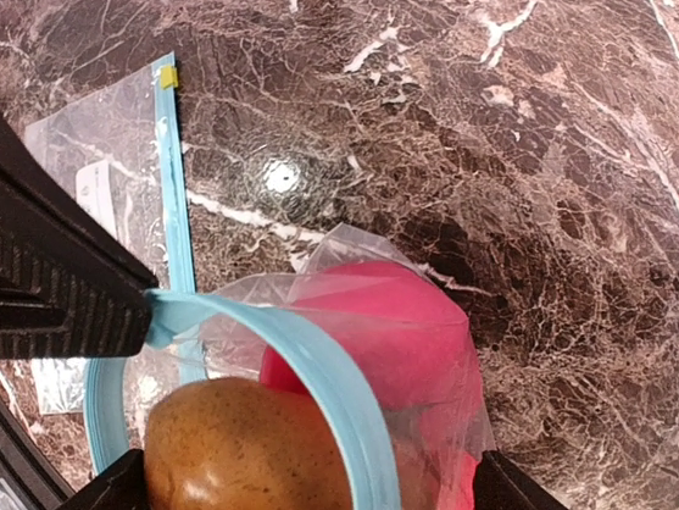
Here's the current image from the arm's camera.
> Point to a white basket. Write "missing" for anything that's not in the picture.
missing
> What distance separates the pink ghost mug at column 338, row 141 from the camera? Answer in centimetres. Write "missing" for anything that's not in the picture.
missing
> Work out how far the zipper at column 337, row 394 is from the camera's viewpoint. Answer in centimetres. Write "missing" for anything that's not in the picture.
about 6.8 cm
> Not the pixel distance, the real one: how far is the spot at pixel column 344, row 226 from the spot at pixel column 439, row 71? Answer in centimetres.
about 9.4 cm
